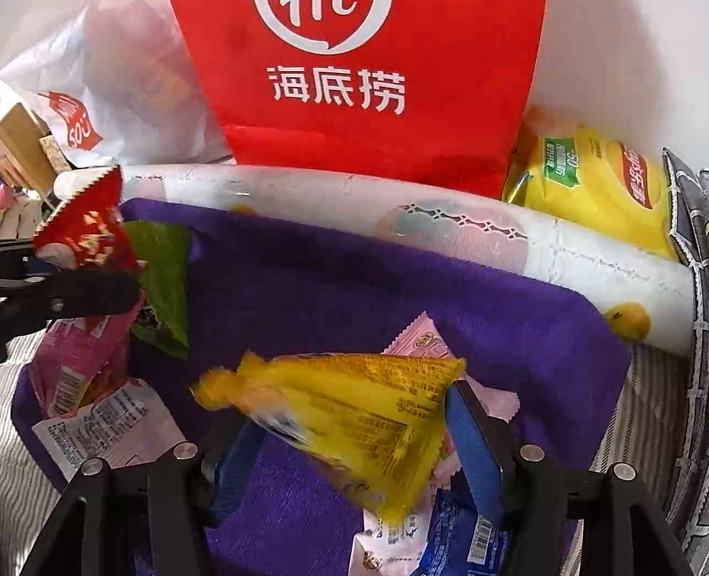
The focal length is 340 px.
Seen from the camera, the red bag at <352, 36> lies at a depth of 14 centimetres.
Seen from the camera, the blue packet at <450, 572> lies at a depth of 9 centimetres.
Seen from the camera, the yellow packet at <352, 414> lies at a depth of 10 centimetres.
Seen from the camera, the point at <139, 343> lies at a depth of 19 centimetres.
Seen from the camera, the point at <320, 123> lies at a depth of 20 centimetres.
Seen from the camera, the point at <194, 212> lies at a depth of 21 centimetres.
